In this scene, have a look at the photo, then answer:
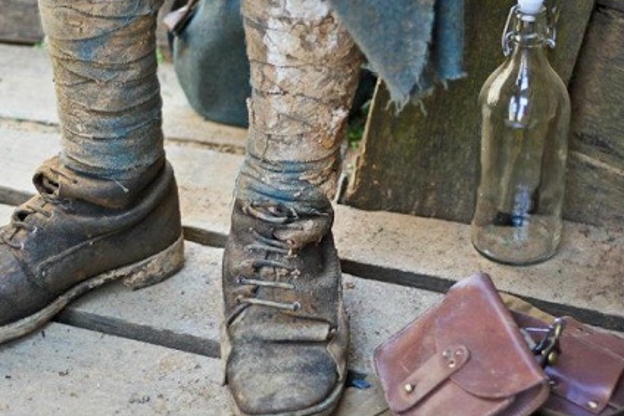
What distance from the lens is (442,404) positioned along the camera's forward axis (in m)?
1.37

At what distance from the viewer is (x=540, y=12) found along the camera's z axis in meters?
1.61

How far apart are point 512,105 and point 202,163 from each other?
56cm

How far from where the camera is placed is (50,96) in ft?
7.26

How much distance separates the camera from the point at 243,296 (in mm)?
1540

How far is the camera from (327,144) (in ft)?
4.92

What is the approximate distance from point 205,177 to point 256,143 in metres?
0.47

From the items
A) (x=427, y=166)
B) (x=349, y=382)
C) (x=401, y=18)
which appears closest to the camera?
(x=401, y=18)

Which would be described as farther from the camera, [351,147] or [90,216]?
[351,147]

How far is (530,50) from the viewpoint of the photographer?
171cm

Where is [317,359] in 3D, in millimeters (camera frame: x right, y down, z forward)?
(7, 193, 1485)

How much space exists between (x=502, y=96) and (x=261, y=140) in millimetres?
456

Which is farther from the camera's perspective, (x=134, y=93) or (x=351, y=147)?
(x=351, y=147)

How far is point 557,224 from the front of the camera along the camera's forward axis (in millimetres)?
1862

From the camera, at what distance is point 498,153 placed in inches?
73.6

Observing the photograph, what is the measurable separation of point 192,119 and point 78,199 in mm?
587

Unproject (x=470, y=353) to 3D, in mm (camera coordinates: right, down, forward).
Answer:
(187, 172, 1376)

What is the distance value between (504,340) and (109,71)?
62 centimetres

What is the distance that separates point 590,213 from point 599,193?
39 mm

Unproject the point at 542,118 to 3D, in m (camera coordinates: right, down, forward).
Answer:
(0.36, -0.14, 1.81)

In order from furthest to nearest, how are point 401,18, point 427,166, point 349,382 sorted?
point 427,166
point 349,382
point 401,18

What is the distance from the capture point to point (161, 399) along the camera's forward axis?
151 cm

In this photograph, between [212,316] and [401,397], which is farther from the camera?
[212,316]
